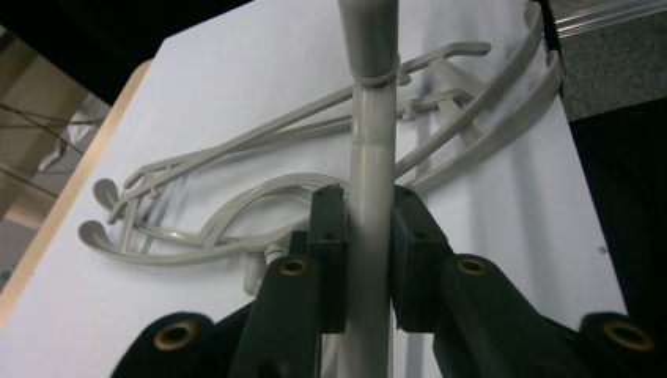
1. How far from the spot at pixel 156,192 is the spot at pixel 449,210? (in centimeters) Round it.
28 cm
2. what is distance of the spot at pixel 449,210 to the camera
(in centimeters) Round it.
21 cm
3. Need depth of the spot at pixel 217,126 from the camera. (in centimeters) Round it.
36 cm
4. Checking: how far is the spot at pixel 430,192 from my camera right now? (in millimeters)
221 mm
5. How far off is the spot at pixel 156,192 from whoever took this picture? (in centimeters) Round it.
34 cm
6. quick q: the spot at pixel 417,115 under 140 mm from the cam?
Nope
